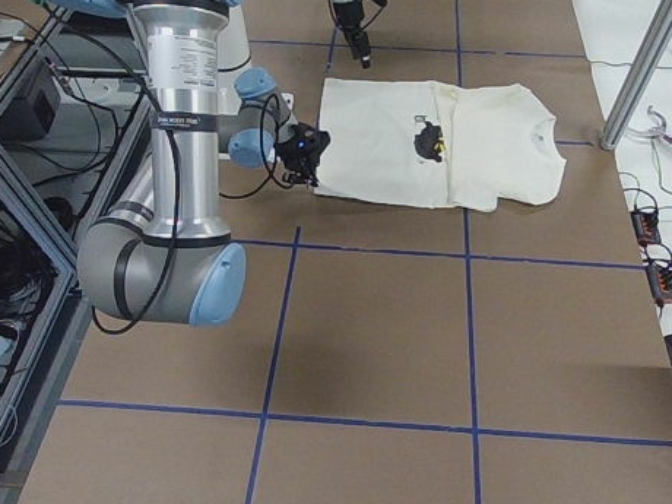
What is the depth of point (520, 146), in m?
1.453
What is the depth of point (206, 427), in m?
1.012
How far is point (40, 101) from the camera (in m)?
2.489
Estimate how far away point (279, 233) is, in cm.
128.0
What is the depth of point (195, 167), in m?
0.693
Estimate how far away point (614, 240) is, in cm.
127.0
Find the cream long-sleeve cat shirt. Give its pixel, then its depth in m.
(402, 143), 1.450 m
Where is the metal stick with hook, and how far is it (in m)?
(662, 130), 1.635 m
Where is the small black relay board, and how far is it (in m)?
(646, 224), 1.381 m
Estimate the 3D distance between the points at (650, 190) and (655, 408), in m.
0.714
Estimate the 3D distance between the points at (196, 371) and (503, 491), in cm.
62.1
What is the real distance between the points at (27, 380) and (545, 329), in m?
1.755
